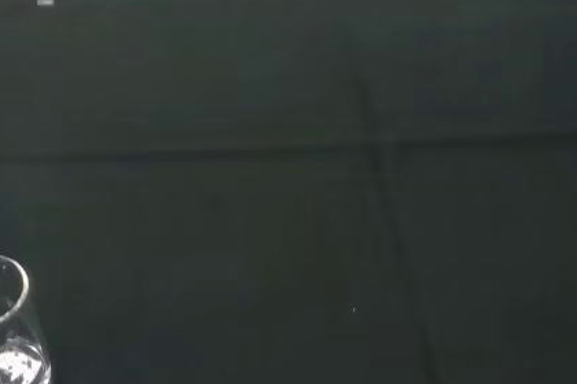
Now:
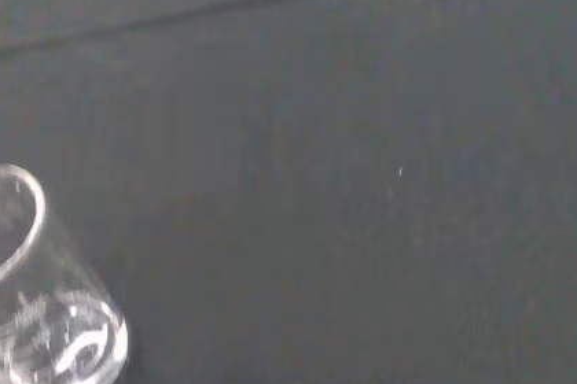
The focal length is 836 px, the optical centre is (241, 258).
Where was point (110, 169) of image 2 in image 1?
[33, 258]
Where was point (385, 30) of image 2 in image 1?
[225, 190]
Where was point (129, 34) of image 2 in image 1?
[45, 163]
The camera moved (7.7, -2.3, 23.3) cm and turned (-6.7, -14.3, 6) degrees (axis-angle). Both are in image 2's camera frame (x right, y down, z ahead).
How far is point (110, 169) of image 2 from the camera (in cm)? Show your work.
Same point in image 1: (33, 258)
Lens distortion: small
With the camera's turn undone = (33, 258) rotated by (6.7, 14.3, -6) degrees = (241, 171)
Shift in x = 241 − 110 = 131 px
Pixels from centre = 241 − 241 = 0 px
Depth = (focal length × move right − pixels from centre × move ahead) ÷ shift = (836 × 7.7 − 0 × 23.3) ÷ 131 = (6437.2 − 0) ÷ 131 = 6437.2 ÷ 131 = 49.1 cm
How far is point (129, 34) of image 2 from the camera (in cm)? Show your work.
Same point in image 1: (45, 163)
Lens distortion: small
With the camera's turn undone = (45, 163) rotated by (6.7, 14.3, -6) degrees = (242, 76)
Shift in x = 242 − 129 = 113 px
Pixels from centre = 242 − 241 = 1 px
Depth = (focal length × move right − pixels from centre × move ahead) ÷ shift = (836 × 7.7 − 1 × 23.3) ÷ 113 = (6437.2 − 23.3) ÷ 113 = 6413.9 ÷ 113 = 56.8 cm
